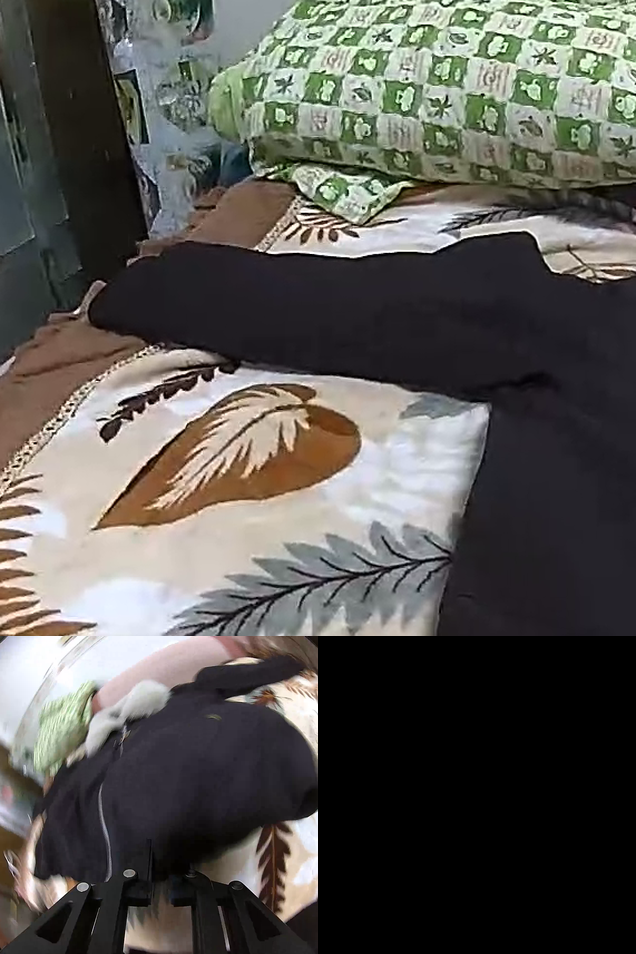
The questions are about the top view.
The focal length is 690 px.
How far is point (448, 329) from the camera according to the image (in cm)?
46.2

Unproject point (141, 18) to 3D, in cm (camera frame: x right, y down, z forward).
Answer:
(-27.8, -47.6, 98.0)

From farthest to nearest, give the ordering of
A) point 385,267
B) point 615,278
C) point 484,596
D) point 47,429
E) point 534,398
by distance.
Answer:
point 615,278
point 385,267
point 47,429
point 534,398
point 484,596

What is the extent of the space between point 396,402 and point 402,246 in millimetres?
288

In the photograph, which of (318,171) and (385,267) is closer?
(385,267)

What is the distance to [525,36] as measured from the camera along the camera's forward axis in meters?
0.657

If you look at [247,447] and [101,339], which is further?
[101,339]

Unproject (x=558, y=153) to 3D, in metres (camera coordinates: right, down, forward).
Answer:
(0.237, -0.174, 0.655)

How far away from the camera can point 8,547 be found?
36.1cm

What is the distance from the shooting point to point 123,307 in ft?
1.967

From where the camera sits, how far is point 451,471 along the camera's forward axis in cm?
38.6

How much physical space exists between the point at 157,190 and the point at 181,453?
756mm

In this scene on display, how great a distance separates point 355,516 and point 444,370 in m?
0.133

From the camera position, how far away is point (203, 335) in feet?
1.795

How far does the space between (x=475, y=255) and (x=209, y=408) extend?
0.236 m

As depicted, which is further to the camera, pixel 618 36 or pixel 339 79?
pixel 339 79

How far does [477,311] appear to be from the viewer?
18.34 inches

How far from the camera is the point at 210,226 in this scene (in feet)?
2.564

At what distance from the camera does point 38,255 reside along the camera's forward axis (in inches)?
41.78

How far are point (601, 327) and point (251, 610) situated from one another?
0.316m

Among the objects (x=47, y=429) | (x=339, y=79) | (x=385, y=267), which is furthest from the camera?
(x=339, y=79)

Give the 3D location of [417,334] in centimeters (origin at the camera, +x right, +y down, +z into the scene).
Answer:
(6.8, 1.1, 46.8)

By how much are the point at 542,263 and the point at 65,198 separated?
0.844 m
